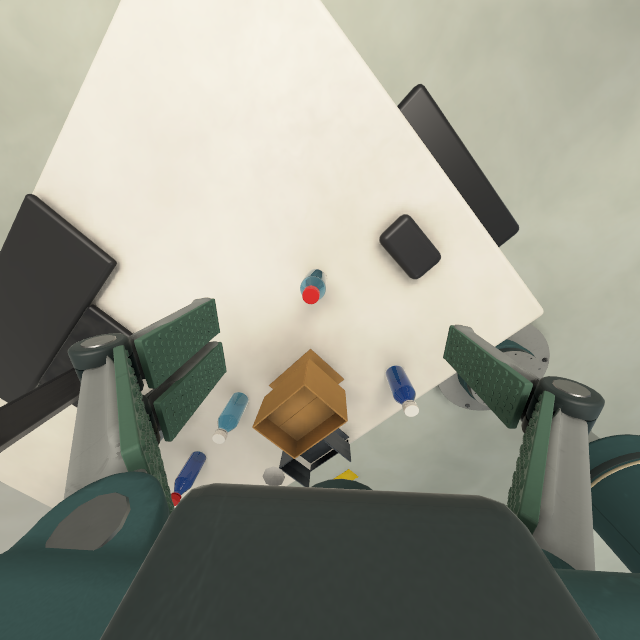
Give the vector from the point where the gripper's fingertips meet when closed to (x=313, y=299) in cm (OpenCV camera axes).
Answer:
(-1.7, -4.2, 15.2)

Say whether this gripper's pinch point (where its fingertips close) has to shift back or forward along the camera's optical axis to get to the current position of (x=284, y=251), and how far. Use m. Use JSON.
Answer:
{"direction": "forward", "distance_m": 0.238}

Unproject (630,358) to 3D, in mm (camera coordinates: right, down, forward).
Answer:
(1628, 202, 1249)

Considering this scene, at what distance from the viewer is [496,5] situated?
2.652 ft

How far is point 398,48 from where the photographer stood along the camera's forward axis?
858mm

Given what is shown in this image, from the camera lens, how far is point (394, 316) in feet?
1.464

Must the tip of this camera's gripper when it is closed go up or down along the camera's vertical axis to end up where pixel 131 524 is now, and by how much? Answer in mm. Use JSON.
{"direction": "down", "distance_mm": 19}

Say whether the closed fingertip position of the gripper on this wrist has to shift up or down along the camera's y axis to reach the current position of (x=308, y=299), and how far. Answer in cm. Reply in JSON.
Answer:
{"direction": "up", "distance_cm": 4.2}

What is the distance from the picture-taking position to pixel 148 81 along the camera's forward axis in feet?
1.105

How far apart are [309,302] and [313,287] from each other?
0.021 metres

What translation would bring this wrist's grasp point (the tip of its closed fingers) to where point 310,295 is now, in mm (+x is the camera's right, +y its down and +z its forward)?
(-21, -48, 150)

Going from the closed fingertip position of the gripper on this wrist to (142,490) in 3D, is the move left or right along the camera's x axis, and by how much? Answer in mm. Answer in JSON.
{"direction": "left", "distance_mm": 41}

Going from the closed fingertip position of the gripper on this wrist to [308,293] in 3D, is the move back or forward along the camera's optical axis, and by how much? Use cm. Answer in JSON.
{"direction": "forward", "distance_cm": 14.9}

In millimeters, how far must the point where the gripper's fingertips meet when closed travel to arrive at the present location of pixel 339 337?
294

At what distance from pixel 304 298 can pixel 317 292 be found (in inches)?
0.78

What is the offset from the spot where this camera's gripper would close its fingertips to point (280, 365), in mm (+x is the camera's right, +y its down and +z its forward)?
(-91, 81, 321)

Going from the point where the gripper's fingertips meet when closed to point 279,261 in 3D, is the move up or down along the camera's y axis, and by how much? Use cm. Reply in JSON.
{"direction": "up", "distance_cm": 11.7}

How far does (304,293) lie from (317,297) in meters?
0.019

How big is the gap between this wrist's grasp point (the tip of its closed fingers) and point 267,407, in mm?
298

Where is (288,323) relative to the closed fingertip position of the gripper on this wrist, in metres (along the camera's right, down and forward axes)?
(-0.069, -0.007, 0.286)
